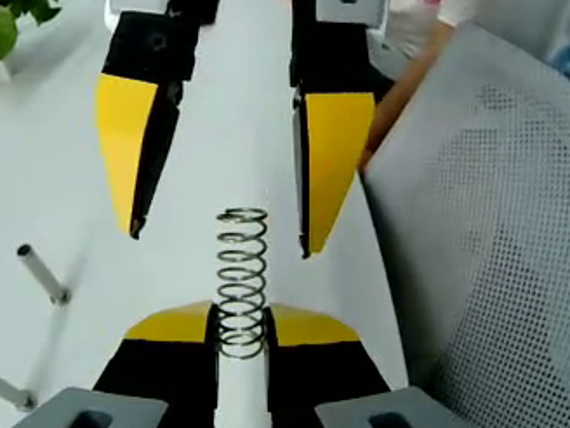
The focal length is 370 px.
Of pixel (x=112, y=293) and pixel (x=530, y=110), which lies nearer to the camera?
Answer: In this photo, of pixel (x=112, y=293) and pixel (x=530, y=110), the one closer to the camera is pixel (x=530, y=110).
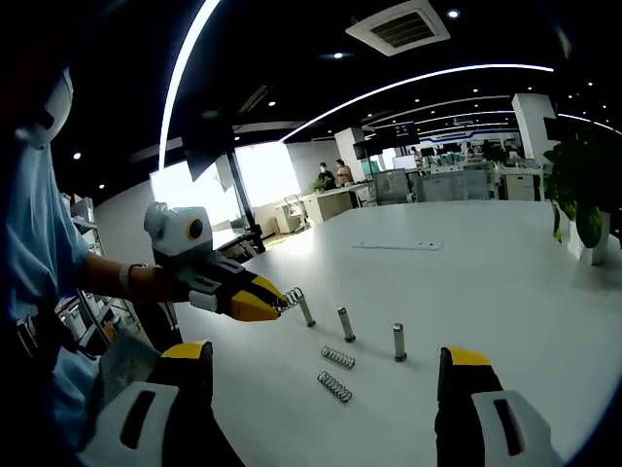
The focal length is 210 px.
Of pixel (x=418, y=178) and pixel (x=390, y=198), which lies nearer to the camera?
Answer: In this photo, of pixel (x=418, y=178) and pixel (x=390, y=198), the one closer to the camera is pixel (x=418, y=178).
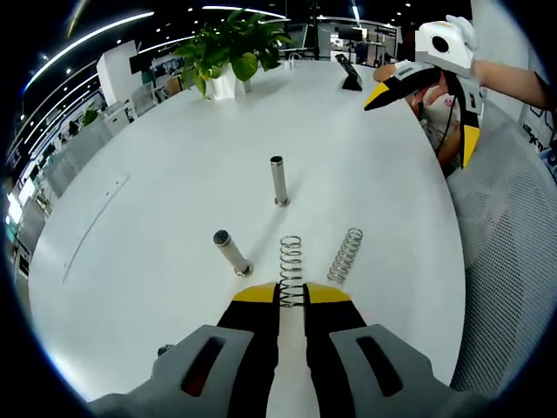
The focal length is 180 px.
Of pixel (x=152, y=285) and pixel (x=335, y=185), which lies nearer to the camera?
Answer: In this photo, of pixel (x=152, y=285) and pixel (x=335, y=185), the one closer to the camera is pixel (x=152, y=285).
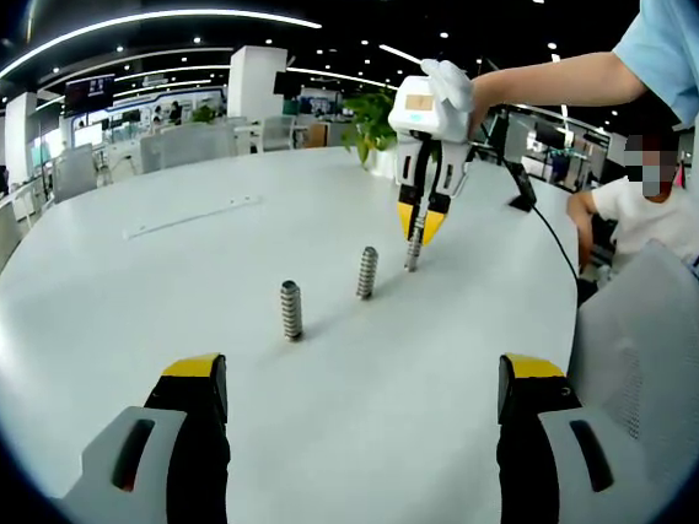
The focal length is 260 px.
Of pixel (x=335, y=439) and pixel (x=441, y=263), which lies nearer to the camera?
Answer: In this photo, of pixel (x=335, y=439) and pixel (x=441, y=263), the one closer to the camera is pixel (x=335, y=439).
